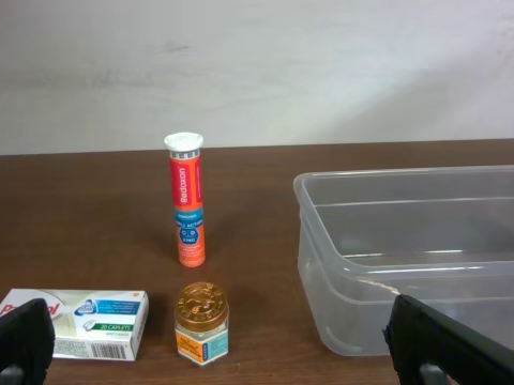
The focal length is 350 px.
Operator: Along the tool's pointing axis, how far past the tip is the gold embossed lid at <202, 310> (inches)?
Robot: 4.4 in forward.
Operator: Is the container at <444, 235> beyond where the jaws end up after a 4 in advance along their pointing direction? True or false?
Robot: true
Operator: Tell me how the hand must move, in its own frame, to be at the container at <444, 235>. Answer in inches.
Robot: The hand-frame displacement from the fingertips to the container at <444, 235> is 8.9 in to the right, 4.8 in down and 9.0 in forward.
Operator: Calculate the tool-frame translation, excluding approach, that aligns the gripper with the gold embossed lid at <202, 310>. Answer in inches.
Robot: It's 0.6 in to the left and 4.3 in down.
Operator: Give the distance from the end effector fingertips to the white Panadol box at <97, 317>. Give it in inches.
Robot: Distance is 8.1 in.
